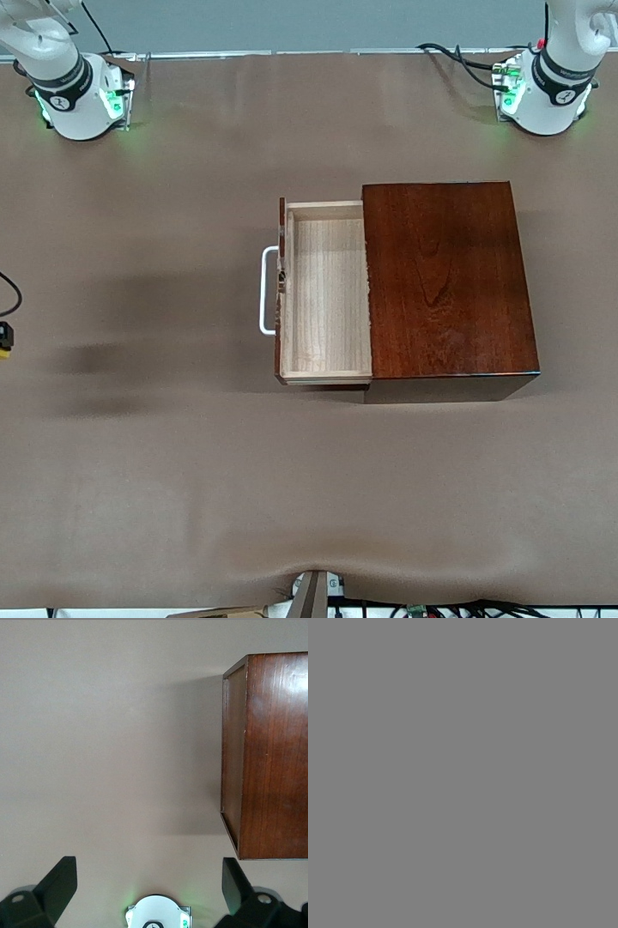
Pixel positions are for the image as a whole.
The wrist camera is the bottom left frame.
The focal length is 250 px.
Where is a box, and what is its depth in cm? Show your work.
Position in the image: (297, 755)
Opposite edges: (294, 653), (294, 858)
Size in the image = 858 − 653 = 205 px
Actual size ≈ 33.9 cm
Depth = focal length × actual size ÷ size in the image = 250 × 33.9 ÷ 205 = 41.3 cm
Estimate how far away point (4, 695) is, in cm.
60.6
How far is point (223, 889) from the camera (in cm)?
16.2
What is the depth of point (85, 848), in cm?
69.9
